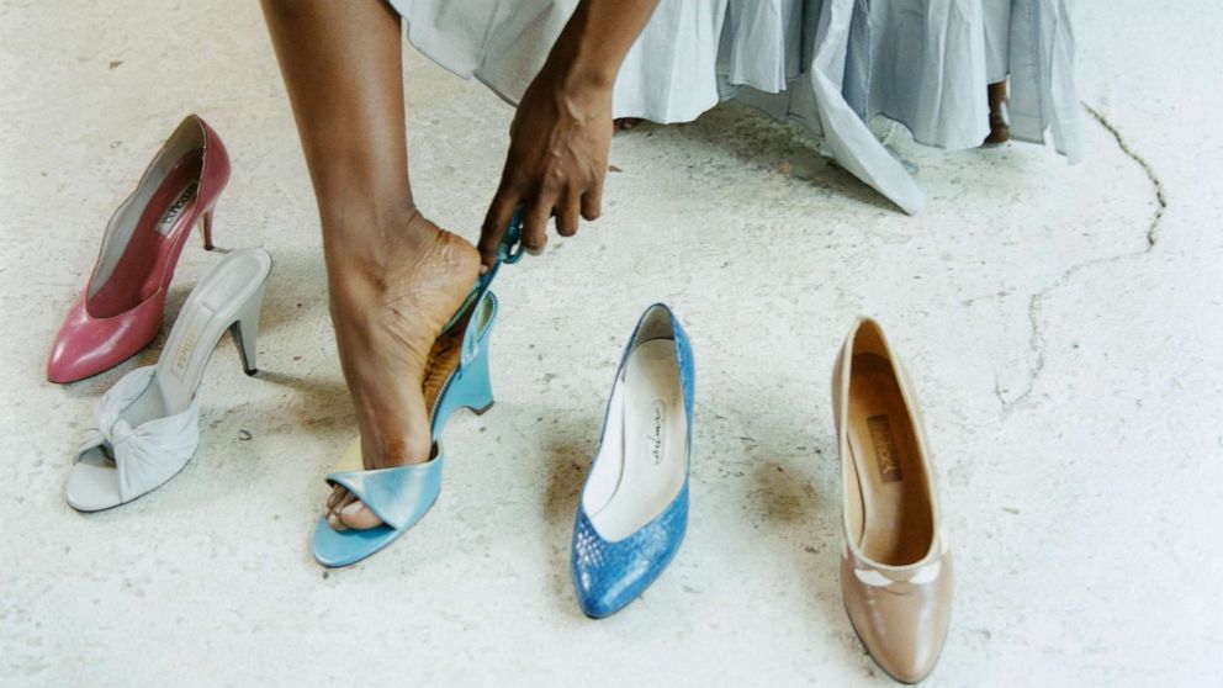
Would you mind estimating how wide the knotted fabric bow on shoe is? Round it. ~7 centimetres
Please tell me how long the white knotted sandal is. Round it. ~22 centimetres
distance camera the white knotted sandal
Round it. ~118 centimetres
